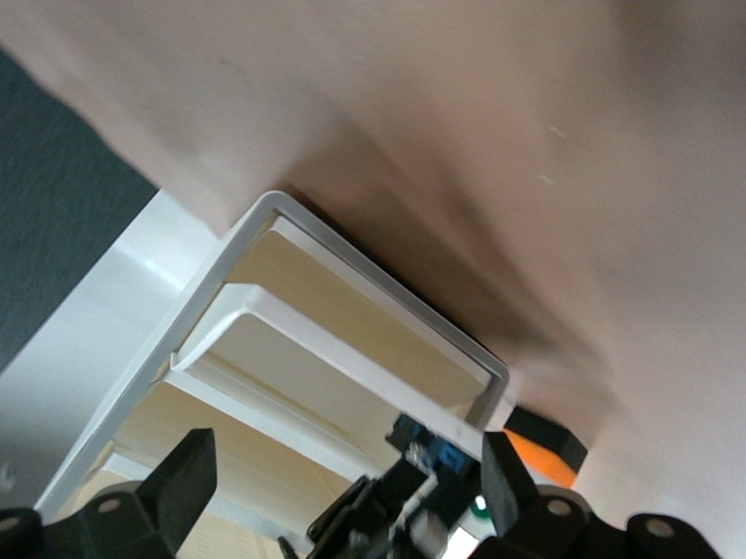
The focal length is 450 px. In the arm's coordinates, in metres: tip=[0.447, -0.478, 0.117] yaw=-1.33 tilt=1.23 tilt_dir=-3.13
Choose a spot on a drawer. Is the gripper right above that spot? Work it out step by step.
Drawer: at (350, 362)
Going straight down, the gripper lands at: (503, 198)
Gap right in the picture ~ -0.031 m
Gap up in the picture ~ -0.101 m
Picture right, in the arm's axes = (cos(yaw), sin(yaw)) = (cos(-1.33), sin(-1.33)) = (0.238, -0.971)
Picture up, in the arm's axes = (-sin(yaw), cos(yaw)) = (0.971, 0.238)
Move = gap right * picture right + gap up * picture up = -0.031 * (0.238, -0.971) + (-0.101) * (0.971, 0.238) = (-0.105, 0.006) m
Target = tip + move = (0.447, -0.478) + (-0.105, 0.006) = (0.342, -0.472) m
Length of the move = sqrt((-0.105)**2 + 0.006**2) = 0.105 m
Lined up (within 0.02 m)? 0.105 >= 0.02, so no
